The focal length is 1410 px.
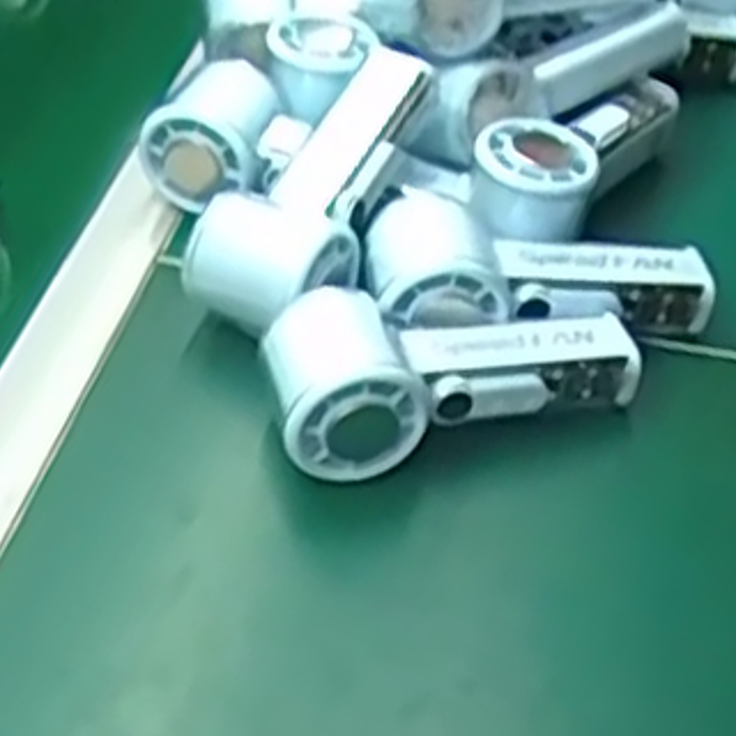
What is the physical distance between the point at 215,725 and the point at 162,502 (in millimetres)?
107

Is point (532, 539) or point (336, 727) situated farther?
point (532, 539)

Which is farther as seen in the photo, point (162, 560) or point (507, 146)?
point (507, 146)

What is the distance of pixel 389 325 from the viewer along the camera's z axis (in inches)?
23.04

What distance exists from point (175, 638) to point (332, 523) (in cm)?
7.9

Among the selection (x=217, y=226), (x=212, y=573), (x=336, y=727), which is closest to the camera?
(x=336, y=727)

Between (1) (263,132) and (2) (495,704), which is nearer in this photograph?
(2) (495,704)

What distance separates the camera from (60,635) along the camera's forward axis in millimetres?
503

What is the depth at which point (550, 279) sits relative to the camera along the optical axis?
62.3cm

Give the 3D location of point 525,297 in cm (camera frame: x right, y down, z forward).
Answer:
(7.0, -3.1, 62.0)

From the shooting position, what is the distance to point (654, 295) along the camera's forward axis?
25.16 inches

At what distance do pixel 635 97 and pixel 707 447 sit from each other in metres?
0.210

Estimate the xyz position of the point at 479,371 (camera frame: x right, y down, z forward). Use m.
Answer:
(0.046, 0.001, 0.573)

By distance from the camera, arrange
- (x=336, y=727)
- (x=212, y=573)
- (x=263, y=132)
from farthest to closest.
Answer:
1. (x=263, y=132)
2. (x=212, y=573)
3. (x=336, y=727)

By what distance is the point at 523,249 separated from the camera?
0.625 meters

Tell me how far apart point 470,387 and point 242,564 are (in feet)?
0.384

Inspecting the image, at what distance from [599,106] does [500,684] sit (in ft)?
1.073

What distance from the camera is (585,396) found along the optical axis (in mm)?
596

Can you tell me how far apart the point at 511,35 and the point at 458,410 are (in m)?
0.274

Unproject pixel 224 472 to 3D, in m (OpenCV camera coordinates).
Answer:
(-0.058, 0.043, 0.575)

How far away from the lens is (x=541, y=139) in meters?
0.671

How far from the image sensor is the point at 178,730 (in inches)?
18.99

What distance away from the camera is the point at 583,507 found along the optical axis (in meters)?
0.583
